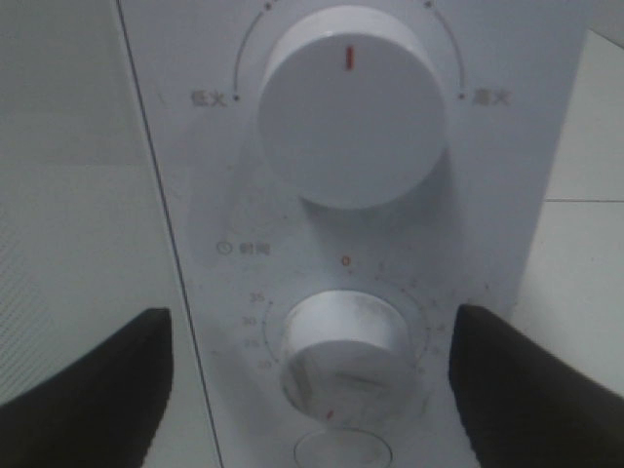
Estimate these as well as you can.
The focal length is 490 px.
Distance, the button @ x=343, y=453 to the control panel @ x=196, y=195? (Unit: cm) 11.6 cm
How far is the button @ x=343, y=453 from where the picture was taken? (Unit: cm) 18.0 cm
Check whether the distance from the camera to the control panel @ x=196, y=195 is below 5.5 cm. No
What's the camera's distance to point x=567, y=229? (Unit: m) 0.385 m
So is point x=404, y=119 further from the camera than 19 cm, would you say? No
